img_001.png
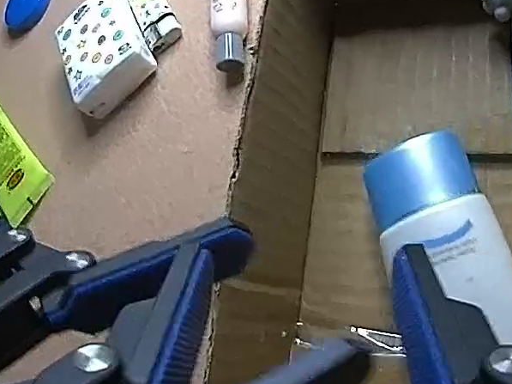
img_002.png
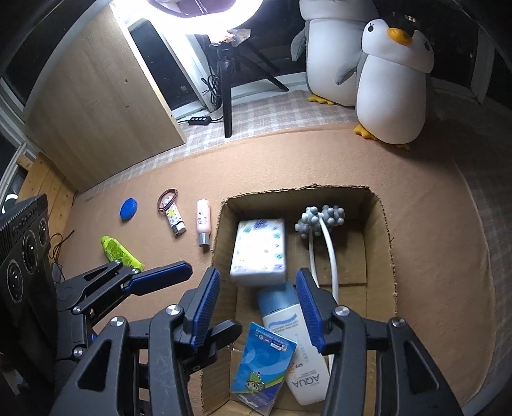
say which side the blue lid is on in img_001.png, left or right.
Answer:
right
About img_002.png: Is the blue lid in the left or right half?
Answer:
left
